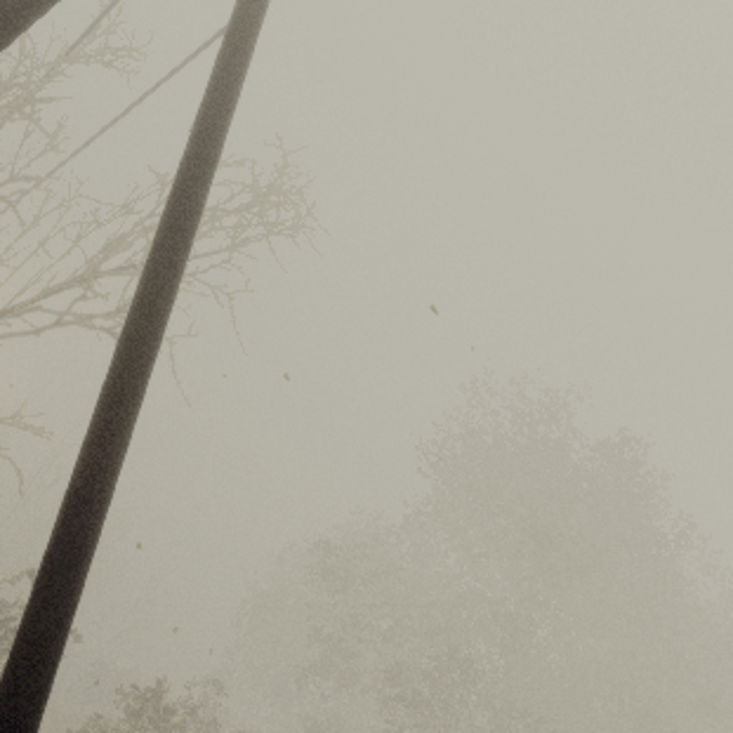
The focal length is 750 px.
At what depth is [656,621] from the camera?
87.7 feet

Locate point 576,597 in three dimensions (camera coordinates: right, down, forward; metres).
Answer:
(7.15, 7.68, 28.06)

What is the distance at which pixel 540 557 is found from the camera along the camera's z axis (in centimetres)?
2541

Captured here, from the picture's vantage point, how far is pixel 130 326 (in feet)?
14.2

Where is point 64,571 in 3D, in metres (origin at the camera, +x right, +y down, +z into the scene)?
(-1.57, 1.02, 4.00)

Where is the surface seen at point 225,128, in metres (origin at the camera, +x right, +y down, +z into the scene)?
(-0.94, -1.59, 4.74)

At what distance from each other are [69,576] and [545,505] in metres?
24.7

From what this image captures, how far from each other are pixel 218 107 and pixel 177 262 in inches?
43.5

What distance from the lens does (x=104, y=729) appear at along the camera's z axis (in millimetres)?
19637

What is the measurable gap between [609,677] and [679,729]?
240 cm

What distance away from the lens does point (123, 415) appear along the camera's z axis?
13.9 feet

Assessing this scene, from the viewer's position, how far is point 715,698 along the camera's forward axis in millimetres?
24375

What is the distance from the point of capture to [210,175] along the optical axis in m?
4.66

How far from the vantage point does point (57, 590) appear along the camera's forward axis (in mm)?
3980

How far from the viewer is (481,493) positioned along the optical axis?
26769mm

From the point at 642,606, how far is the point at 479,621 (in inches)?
220
